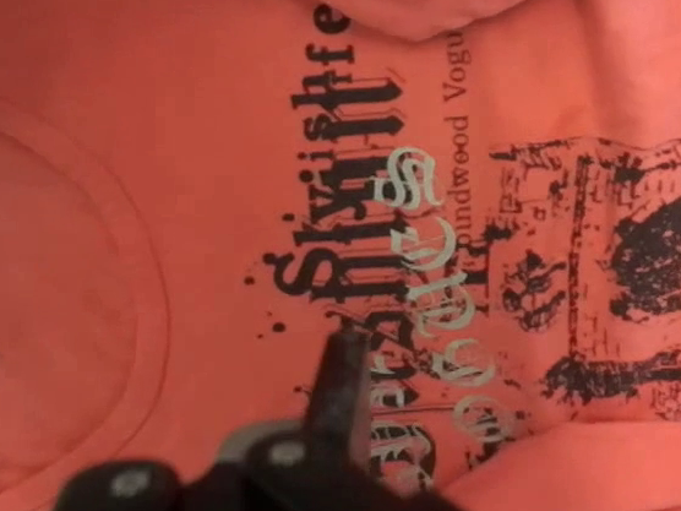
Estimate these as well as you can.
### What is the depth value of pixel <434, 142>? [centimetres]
33 centimeters

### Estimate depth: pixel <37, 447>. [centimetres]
40 centimeters

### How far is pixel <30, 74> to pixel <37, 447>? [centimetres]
16 centimeters

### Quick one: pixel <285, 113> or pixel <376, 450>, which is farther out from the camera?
pixel <376, 450>

